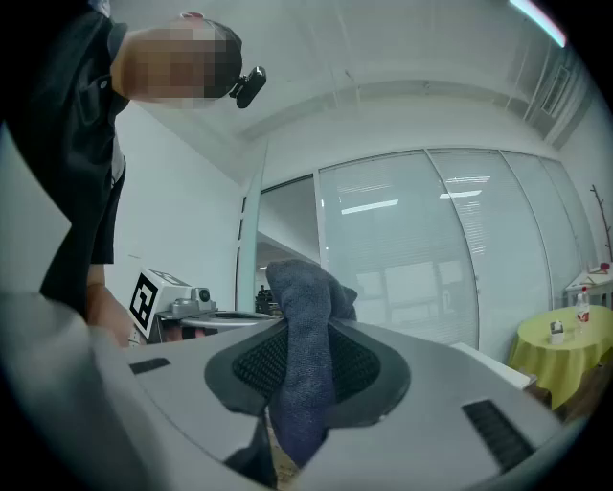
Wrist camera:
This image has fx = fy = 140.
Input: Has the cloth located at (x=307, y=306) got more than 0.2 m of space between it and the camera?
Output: no
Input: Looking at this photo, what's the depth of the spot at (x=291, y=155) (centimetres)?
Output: 153.7
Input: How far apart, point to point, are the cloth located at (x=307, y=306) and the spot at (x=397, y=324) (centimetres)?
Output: 102.0
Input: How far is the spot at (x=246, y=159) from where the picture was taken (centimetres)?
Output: 188.1
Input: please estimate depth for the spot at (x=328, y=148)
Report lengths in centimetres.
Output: 136.6
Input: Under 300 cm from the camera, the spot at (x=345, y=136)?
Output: yes
